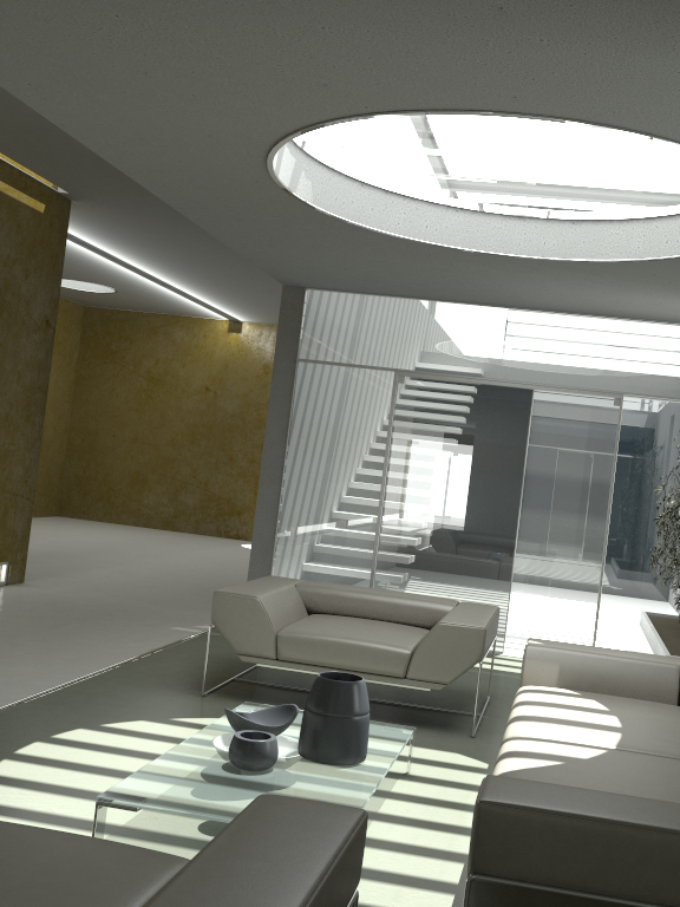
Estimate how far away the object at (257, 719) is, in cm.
417.1
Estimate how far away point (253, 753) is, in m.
3.719
